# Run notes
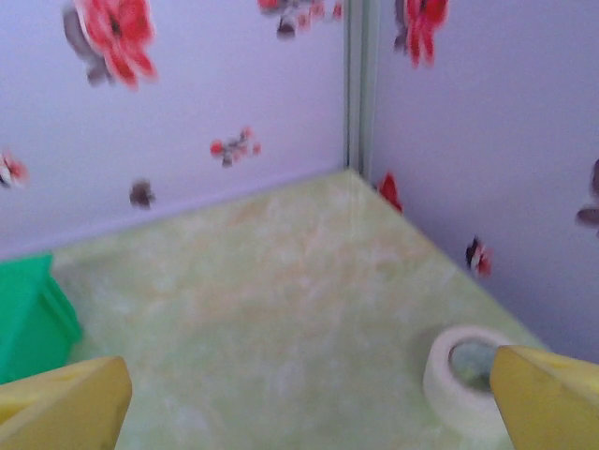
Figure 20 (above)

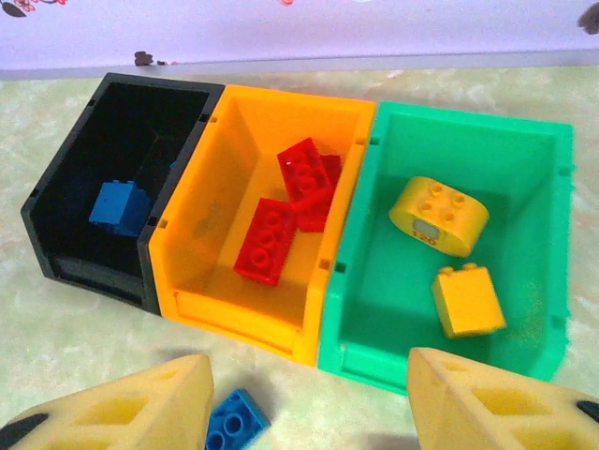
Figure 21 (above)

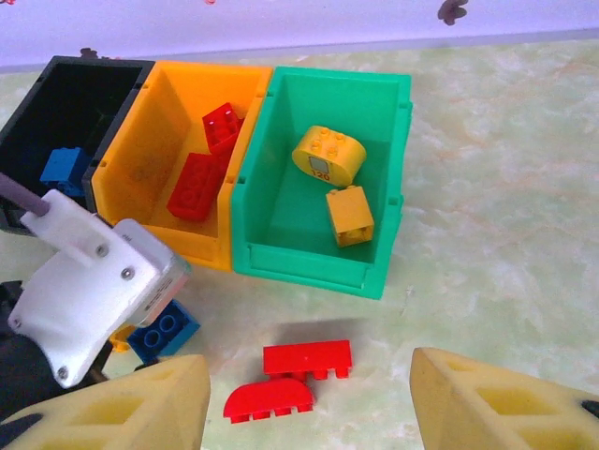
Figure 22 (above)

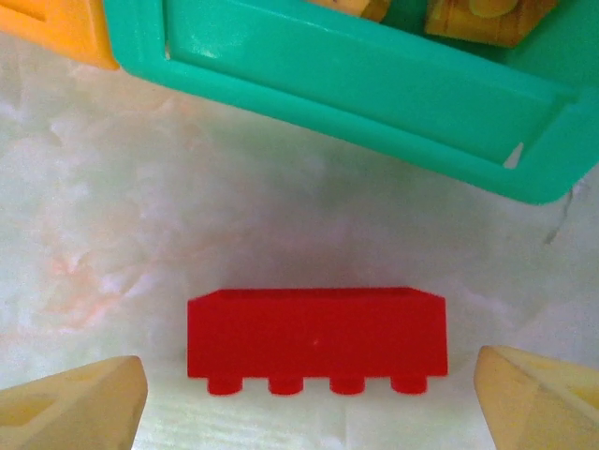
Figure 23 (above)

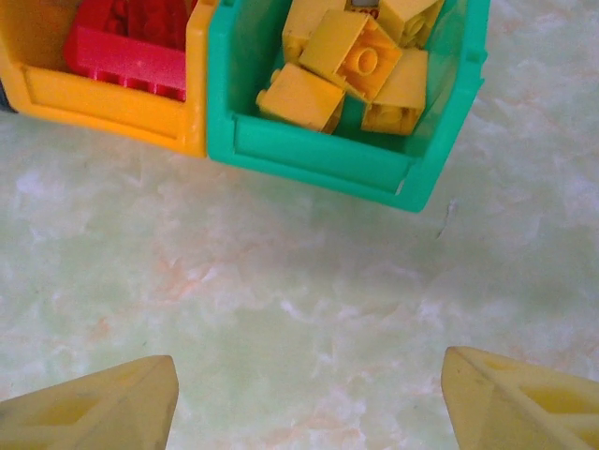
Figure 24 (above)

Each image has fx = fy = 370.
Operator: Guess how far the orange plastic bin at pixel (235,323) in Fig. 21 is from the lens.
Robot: 25.0 centimetres
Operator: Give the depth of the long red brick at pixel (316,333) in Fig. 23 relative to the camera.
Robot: 8.8 centimetres
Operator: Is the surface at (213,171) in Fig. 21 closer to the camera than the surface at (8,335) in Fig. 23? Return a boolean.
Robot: false
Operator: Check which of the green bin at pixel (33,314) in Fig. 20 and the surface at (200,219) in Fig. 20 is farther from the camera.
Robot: the surface at (200,219) in Fig. 20
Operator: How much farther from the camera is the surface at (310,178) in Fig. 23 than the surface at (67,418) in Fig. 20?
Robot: 5.1 centimetres
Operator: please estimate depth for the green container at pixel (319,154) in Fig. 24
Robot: 18.8 centimetres
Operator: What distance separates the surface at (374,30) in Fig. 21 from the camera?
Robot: 37.0 centimetres
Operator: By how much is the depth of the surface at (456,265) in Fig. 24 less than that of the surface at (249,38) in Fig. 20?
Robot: 21.9 centimetres
